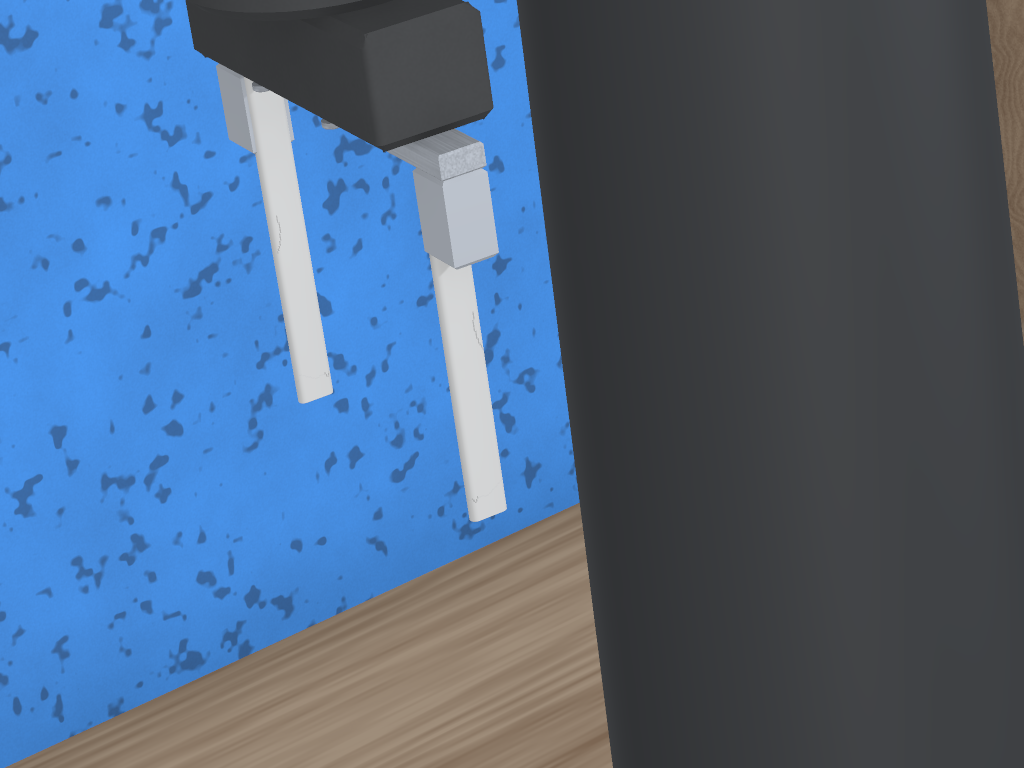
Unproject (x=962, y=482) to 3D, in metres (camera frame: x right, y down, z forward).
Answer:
(0.046, 0.010, 0.334)

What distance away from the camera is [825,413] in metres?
0.329

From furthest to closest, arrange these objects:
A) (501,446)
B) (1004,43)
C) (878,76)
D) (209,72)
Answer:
(1004,43) → (501,446) → (209,72) → (878,76)

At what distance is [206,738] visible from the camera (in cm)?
99.5

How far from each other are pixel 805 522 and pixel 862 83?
4.4 cm

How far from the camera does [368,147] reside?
1.027 meters

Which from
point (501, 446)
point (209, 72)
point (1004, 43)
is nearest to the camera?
point (209, 72)

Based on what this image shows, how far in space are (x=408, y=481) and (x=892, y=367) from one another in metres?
0.748

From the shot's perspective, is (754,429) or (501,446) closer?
(754,429)

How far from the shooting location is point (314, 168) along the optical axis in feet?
3.328

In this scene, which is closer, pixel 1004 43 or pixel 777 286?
pixel 777 286

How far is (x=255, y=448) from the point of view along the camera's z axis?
102.5 cm

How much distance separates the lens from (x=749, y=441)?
1.085 feet

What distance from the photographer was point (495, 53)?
3.458ft

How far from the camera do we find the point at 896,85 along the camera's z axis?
0.328 m

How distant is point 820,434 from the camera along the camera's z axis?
329 mm

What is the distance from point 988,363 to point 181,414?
682 millimetres

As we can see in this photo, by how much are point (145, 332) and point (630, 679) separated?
2.141 ft

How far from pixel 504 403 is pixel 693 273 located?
765mm

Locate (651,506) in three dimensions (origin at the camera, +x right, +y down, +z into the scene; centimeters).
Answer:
(1.4, 1.3, 33.8)

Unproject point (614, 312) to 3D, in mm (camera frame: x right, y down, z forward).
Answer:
(10, -7, 337)
